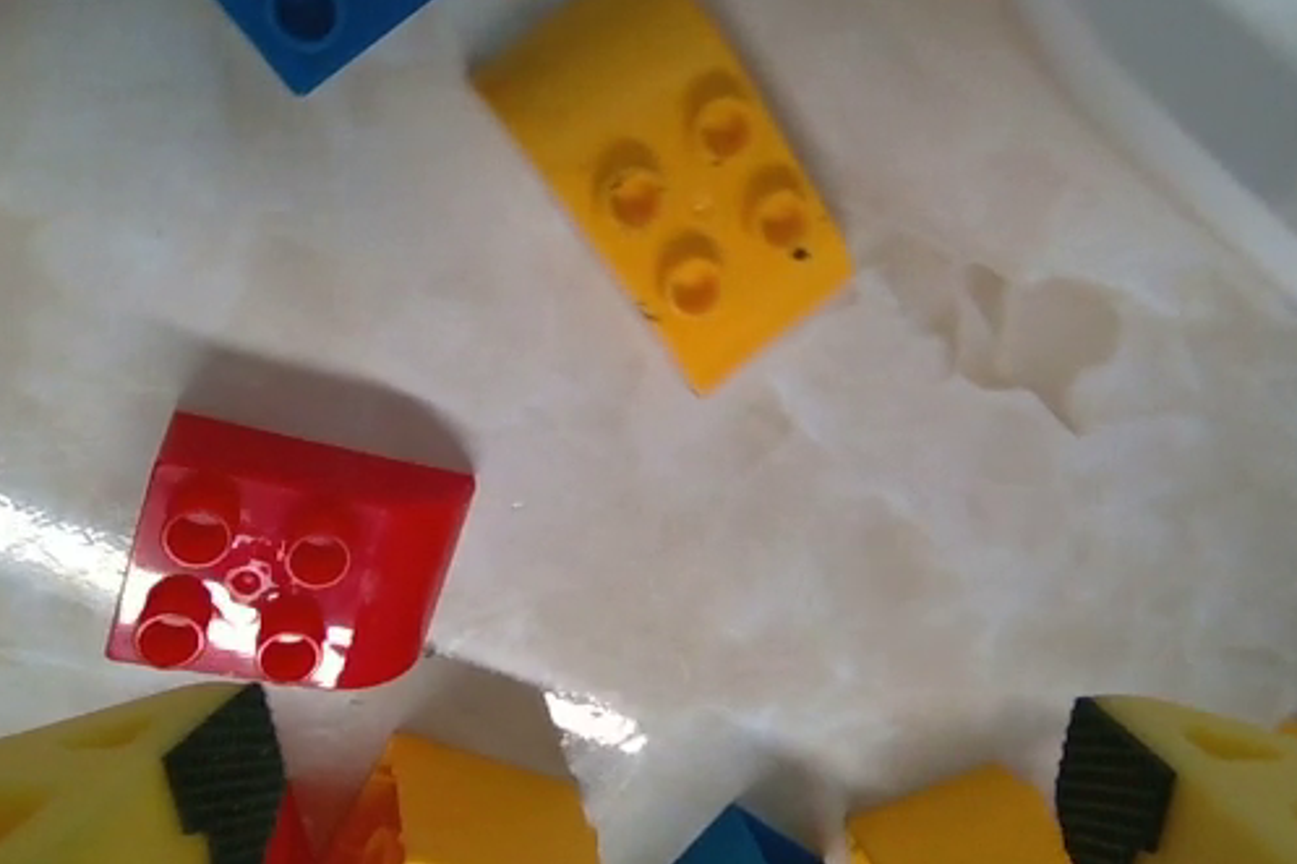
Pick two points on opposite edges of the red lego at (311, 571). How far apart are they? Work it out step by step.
True size ≈ 4.5 cm
Endpoints: (137, 533), (438, 599)
Apparent size = sqrt((438 - 137)^2 + (599 - 533)^2) = 308 px
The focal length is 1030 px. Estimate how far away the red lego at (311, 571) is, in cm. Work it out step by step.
Distance = focal length * true size / apparent size = 1030 * 4.5 / 308 = 15.0 cm
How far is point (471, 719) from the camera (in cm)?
18.6
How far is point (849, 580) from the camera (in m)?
0.202
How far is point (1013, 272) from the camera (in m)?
0.192
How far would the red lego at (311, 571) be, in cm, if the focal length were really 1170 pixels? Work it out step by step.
Distance = focal length * true size / apparent size = 1170 * 4.5 / 308 = 17.1 cm
